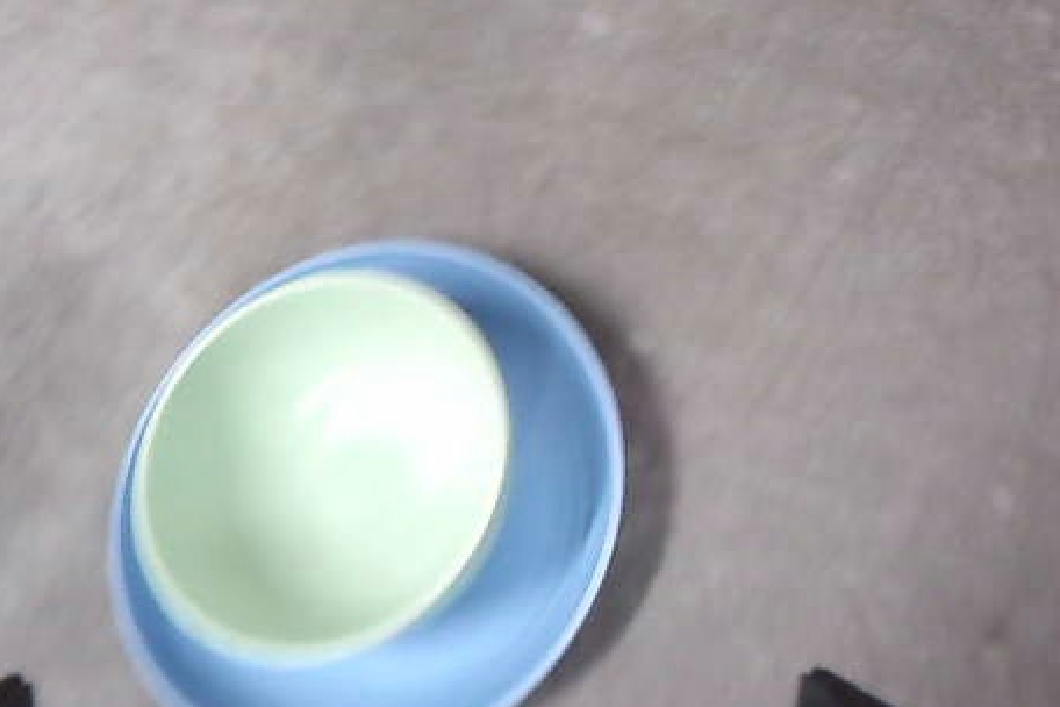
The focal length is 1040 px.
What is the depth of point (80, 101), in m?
0.528
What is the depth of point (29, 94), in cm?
54.5
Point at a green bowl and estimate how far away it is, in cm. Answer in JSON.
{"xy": [321, 463], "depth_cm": 39.5}
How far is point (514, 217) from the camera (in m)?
0.413
